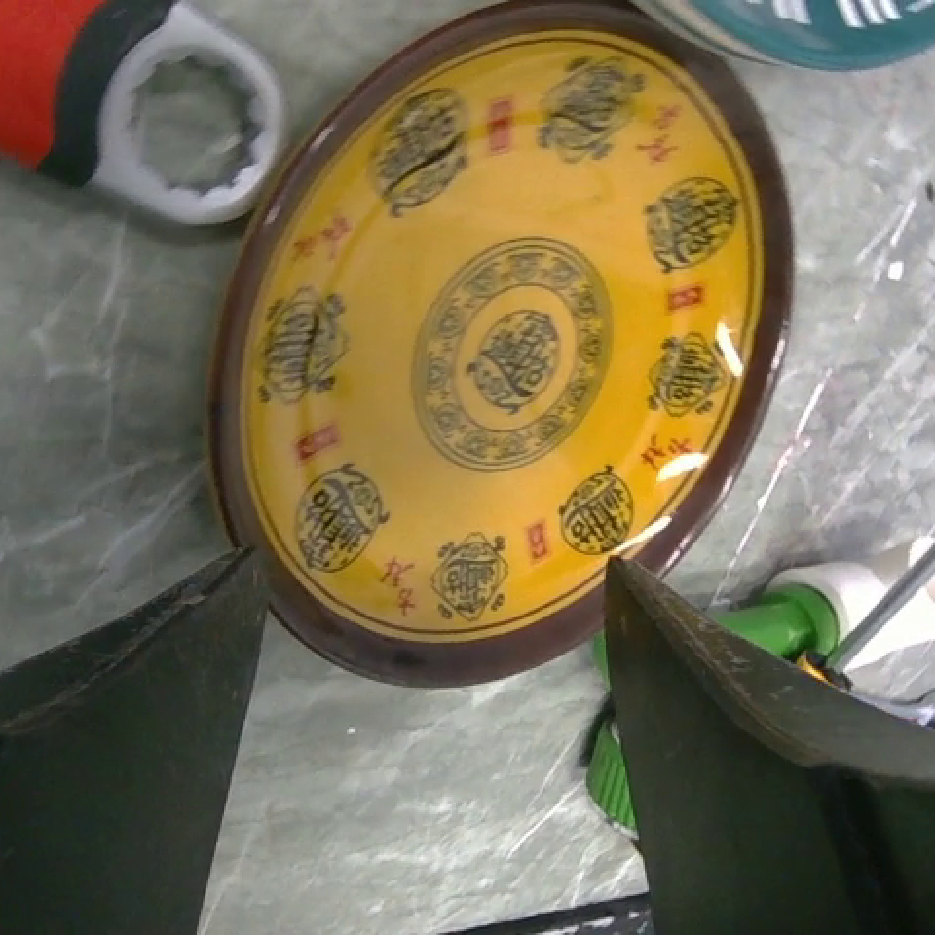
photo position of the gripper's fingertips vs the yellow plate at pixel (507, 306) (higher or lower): lower
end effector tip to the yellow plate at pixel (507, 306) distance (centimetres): 6.6
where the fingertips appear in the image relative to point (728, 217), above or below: below
